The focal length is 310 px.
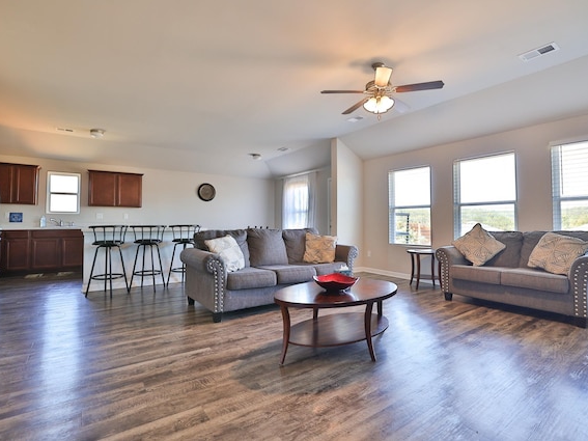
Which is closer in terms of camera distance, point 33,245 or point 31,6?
point 31,6

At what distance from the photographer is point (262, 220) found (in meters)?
9.23

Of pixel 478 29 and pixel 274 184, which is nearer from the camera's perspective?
pixel 478 29

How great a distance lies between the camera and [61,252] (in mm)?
6647

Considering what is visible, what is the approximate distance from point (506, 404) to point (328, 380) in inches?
41.7

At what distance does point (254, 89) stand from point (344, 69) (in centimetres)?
118

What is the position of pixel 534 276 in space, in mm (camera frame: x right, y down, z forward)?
(2633, 612, 3346)

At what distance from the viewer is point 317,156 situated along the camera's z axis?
7001mm

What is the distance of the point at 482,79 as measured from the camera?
3.59 metres

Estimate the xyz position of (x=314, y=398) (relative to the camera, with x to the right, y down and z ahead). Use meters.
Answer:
(0.13, 1.07, 1.89)

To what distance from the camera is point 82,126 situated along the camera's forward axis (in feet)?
17.9

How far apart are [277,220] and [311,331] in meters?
6.64

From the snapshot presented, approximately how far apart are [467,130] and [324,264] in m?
3.03

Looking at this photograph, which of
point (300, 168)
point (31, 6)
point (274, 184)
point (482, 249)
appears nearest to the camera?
point (31, 6)

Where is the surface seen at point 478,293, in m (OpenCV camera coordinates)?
(2.34, 0.92, 3.90)

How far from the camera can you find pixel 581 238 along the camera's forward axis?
11.7 feet

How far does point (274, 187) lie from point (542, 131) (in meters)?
6.54

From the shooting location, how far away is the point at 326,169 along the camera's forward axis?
7.29 meters

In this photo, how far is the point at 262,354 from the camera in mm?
2540

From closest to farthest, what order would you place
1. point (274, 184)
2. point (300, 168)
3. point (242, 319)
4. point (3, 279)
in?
1. point (242, 319)
2. point (3, 279)
3. point (300, 168)
4. point (274, 184)

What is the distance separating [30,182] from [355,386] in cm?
730

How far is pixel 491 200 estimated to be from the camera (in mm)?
4700

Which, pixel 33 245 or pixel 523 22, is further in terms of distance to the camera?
pixel 33 245
